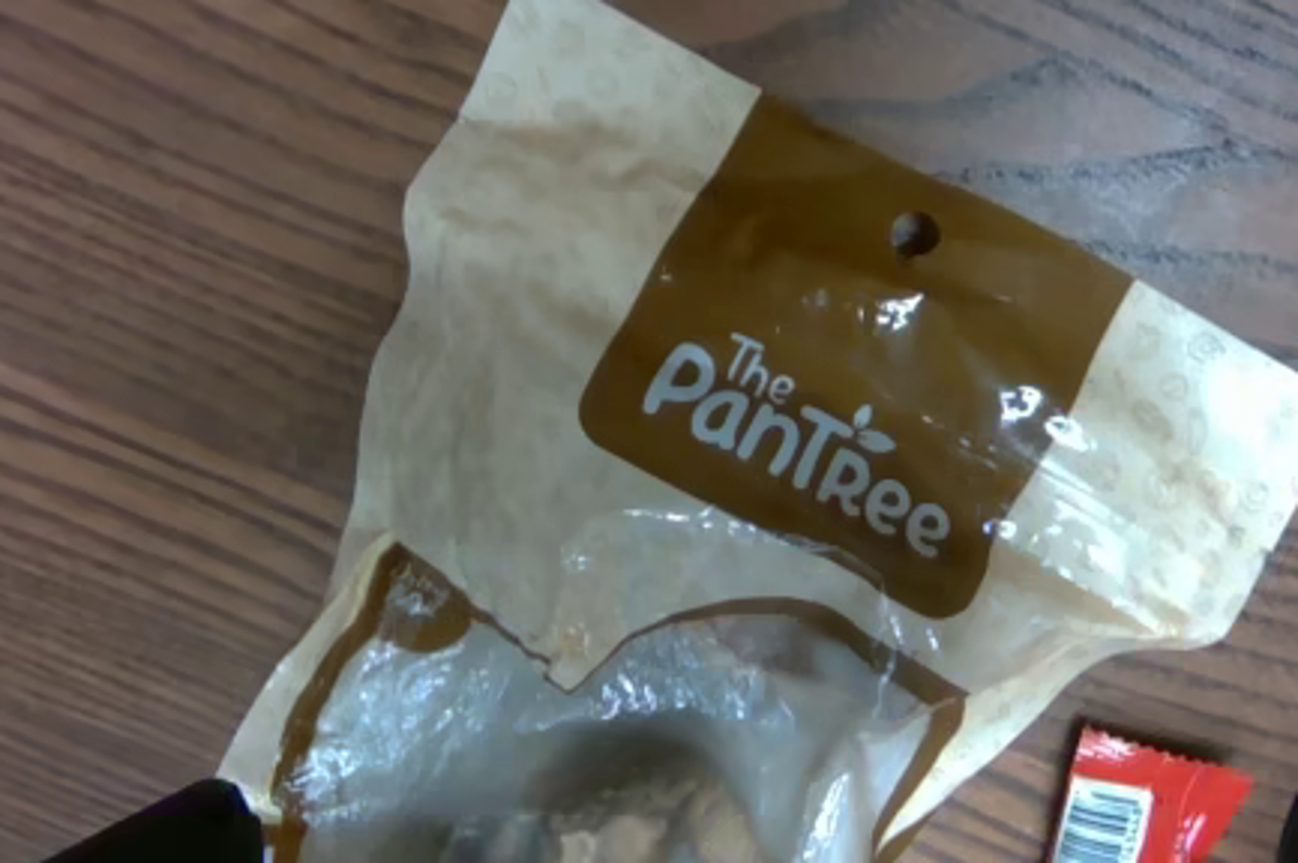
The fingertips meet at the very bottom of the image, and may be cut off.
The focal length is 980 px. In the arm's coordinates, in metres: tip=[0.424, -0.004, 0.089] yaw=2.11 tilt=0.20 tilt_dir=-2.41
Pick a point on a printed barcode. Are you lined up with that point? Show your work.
Printed barcode: at (1101, 825)
Spot straight below the gripper: (764, 595)
Offset right in the picture: about 0.066 m
Offset up in the picture: about -0.053 m
Picture right, in the arm's axes = (cos(yaw), sin(yaw)) = (cos(2.11), sin(2.11)) = (-0.513, 0.858)
Picture up, in the arm's axes = (-sin(yaw), cos(yaw)) = (-0.858, -0.513)
Move = offset right * picture right + offset up * picture up = 0.066 * (-0.513, 0.858) + (-0.053) * (-0.858, -0.513) = (0.012, 0.084) m
Goal = tip + move = (0.424, -0.004) + (0.012, 0.084) = (0.436, 0.080) m
Distance to move = sqrt(0.012^2 + 0.084^2) = 0.085 m
Lined up (within 0.02 m)? 0.085 >= 0.02, so no
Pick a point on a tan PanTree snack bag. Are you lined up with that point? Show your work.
Tan PanTree snack bag: at (816, 462)
Spot straight below the gripper: (764, 595)
Offset right in the picture: about 0.008 m
Offset up in the picture: about 0.022 m
Picture right, in the arm's axes = (cos(yaw), sin(yaw)) = (cos(2.11), sin(2.11)) = (-0.513, 0.858)
Picture up, in the arm's axes = (-sin(yaw), cos(yaw)) = (-0.858, -0.513)
Move = offset right * picture right + offset up * picture up = 0.008 * (-0.513, 0.858) + 0.022 * (-0.858, -0.513) = (-0.023, -0.004) m
Goal = tip + move = (0.424, -0.004) + (-0.023, -0.004) = (0.401, -0.008) m
Distance to move = sqrt((-0.023)^2 + (-0.004)^2) = 0.023 m
Lined up (within 0.02 m)? 0.023 >= 0.02, so no
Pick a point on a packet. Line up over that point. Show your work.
Packet: at (1155, 801)
Spot straight below the gripper: (764, 595)
Offset right in the picture: about 0.076 m
Offset up in the picture: about -0.048 m
Picture right, in the arm's axes = (cos(yaw), sin(yaw)) = (cos(2.11), sin(2.11)) = (-0.513, 0.858)
Picture up, in the arm's axes = (-sin(yaw), cos(yaw)) = (-0.858, -0.513)
Move = offset right * picture right + offset up * picture up = 0.076 * (-0.513, 0.858) + (-0.048) * (-0.858, -0.513) = (0.002, 0.090) m
Goal = tip + move = (0.424, -0.004) + (0.002, 0.090) = (0.426, 0.086) m
Distance to move = sqrt(0.002^2 + 0.090^2) = 0.090 m
Already lined up (within 0.02 m)? 0.090 >= 0.02, so no
